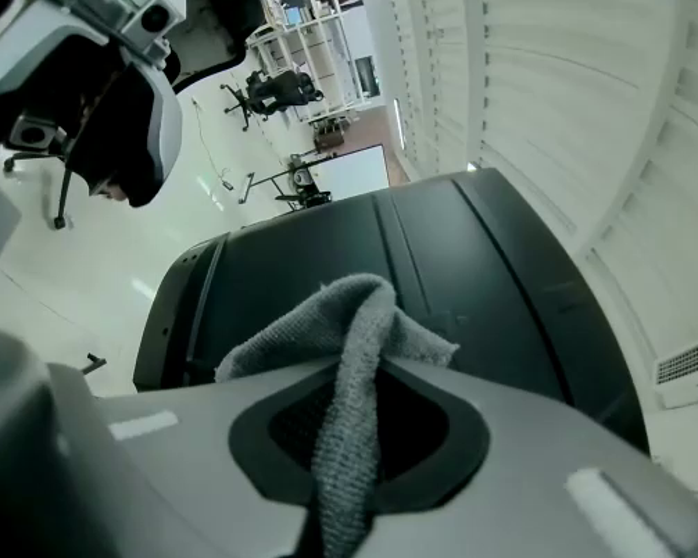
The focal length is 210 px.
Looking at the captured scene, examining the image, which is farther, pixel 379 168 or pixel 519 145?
pixel 379 168

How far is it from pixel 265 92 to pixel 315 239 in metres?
2.849

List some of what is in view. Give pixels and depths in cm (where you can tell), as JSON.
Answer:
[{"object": "TV", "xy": [478, 268], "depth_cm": 22.5}, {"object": "cloth", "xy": [346, 421]}]

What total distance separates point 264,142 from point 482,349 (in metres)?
3.861

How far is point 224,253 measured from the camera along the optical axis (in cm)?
38.6

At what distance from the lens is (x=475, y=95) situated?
1.481 meters

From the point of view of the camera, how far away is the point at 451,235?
0.845ft

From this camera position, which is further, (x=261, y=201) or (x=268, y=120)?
(x=268, y=120)

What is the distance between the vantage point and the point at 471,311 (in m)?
0.204

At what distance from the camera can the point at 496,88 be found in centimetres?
123.5

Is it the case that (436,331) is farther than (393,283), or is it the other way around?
(393,283)

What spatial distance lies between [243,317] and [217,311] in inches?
2.45

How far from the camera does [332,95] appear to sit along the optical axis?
364.8 cm

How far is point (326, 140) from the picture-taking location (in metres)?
4.540

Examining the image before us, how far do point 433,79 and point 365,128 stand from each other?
2308 millimetres

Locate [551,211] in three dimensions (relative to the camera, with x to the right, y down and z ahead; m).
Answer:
(1.674, -0.512, 1.227)

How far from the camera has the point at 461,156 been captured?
244.4cm

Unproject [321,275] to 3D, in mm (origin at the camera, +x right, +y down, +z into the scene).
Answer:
(-38, -4, 284)
